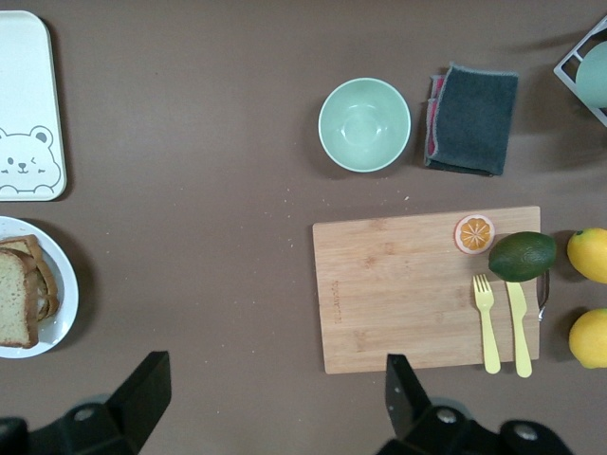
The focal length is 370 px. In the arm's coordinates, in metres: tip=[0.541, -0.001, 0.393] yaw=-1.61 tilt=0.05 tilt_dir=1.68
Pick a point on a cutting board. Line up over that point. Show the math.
Cutting board: at (395, 275)
Where the gripper would land: (309, 236)
Error right in the picture ~ 0.127 m
Error up in the picture ~ -0.058 m
Picture right, in the arm's axes = (cos(yaw), sin(yaw)) = (cos(-1.61), sin(-1.61)) = (-0.039, -0.999)
Picture up, in the arm's axes = (-sin(yaw), cos(yaw)) = (0.999, -0.039)
Move = error right * picture right + error up * picture up = 0.127 * (-0.039, -0.999) + (-0.058) * (0.999, -0.039) = (-0.063, -0.125) m
Goal = tip + move = (0.541, -0.001) + (-0.063, -0.125) = (0.478, -0.126) m
Length of the move = sqrt((-0.063)**2 + (-0.125)**2) = 0.140 m
Lined up already (within 0.02 m)? 0.140 >= 0.02, so no
